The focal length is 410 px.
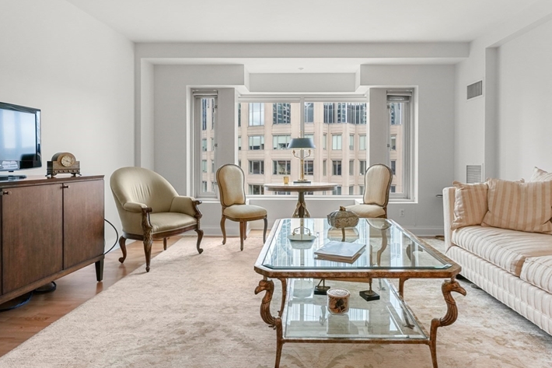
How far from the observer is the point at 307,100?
6371 mm

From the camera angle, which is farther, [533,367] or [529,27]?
[529,27]

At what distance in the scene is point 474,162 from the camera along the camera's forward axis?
506 cm

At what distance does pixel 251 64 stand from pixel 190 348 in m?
4.25

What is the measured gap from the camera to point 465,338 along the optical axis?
2322 mm

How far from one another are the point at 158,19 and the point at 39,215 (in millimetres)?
2552

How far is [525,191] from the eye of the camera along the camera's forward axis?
3.19 meters

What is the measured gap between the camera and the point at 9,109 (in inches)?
122

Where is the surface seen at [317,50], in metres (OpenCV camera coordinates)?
(0.55, -1.73, 5.23)

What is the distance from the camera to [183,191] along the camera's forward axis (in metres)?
5.81

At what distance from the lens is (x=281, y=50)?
5.25m

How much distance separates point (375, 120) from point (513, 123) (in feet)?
6.47

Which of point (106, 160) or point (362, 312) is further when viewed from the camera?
point (106, 160)

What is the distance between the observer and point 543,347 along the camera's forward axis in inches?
86.4

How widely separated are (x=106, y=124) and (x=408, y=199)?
13.9 feet

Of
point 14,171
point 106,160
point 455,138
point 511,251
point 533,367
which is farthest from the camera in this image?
point 455,138

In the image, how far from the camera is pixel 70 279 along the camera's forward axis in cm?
381

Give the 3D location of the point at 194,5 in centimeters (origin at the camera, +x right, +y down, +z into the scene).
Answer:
(-78, -174, 398)

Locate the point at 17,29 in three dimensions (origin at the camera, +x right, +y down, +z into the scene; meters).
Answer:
(-2.06, -1.24, 3.36)

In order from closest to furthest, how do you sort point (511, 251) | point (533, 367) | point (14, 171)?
point (533, 367), point (511, 251), point (14, 171)

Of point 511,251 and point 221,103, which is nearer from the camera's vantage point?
point 511,251

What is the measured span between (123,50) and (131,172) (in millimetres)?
1646

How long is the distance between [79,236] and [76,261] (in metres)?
0.20
